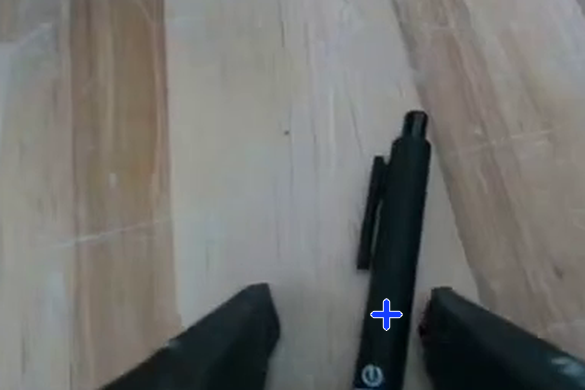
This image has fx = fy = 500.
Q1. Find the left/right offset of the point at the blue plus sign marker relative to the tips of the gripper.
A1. 0.4 centimetres right

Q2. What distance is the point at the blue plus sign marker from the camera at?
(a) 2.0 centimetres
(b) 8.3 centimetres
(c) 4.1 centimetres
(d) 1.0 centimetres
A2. b

